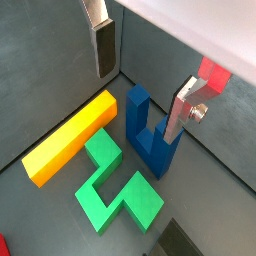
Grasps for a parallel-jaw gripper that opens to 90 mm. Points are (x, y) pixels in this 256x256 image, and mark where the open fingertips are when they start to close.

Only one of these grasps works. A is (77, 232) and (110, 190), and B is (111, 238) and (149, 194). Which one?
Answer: A

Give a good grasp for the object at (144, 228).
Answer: [[82, 223], [105, 196]]

